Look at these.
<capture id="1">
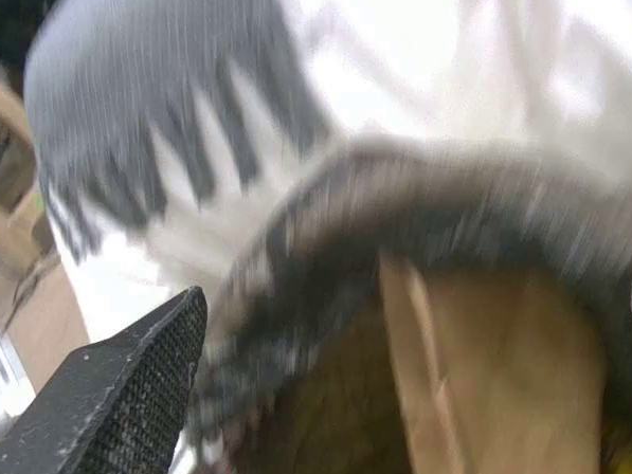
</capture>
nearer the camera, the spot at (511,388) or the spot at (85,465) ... The spot at (85,465)
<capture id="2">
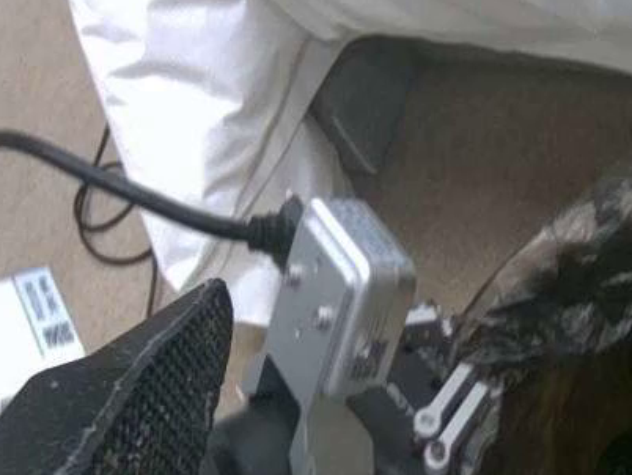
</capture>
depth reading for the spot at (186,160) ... 59.2 cm
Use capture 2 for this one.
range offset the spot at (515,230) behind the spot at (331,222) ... 46.8 cm
